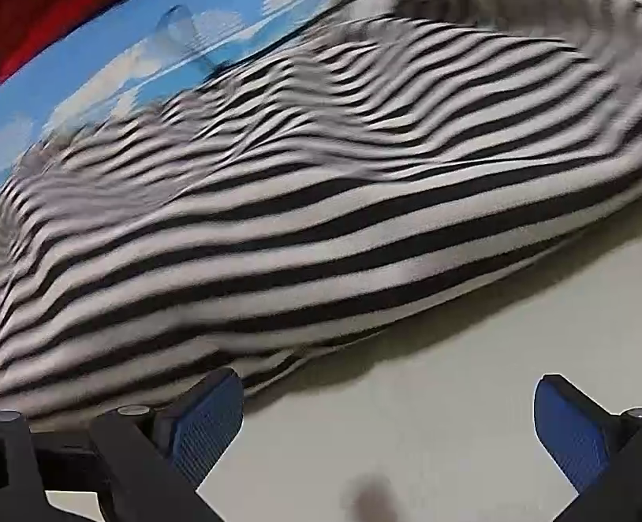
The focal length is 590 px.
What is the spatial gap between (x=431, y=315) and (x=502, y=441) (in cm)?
6.6

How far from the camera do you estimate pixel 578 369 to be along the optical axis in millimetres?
202

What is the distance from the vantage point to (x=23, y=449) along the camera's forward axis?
0.255 ft

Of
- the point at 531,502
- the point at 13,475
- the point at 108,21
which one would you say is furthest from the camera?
the point at 108,21

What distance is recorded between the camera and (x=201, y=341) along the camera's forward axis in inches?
8.90

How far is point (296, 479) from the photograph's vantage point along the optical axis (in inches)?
8.72

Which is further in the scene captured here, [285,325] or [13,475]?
[285,325]

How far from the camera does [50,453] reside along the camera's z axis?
0.083 meters

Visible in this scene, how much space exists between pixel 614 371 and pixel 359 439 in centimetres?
10.0

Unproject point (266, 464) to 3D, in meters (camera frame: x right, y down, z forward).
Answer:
(-0.024, 0.083, 0.231)

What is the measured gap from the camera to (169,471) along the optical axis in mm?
77

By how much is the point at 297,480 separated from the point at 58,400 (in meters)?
0.111

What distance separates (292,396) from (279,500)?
4.7 centimetres

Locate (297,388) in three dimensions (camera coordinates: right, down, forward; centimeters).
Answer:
(-1.1, 5.5, 25.0)

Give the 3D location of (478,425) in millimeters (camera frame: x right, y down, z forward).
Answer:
(56, 60, 204)

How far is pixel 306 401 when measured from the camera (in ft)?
0.800

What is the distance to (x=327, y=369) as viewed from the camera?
250mm

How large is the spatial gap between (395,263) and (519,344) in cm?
5.9

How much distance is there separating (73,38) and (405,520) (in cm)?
95.5

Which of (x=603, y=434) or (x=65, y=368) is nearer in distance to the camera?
(x=603, y=434)

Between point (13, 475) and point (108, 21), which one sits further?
point (108, 21)

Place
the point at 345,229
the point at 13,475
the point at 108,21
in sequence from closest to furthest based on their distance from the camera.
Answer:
the point at 13,475, the point at 345,229, the point at 108,21

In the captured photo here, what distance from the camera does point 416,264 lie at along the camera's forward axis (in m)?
0.210
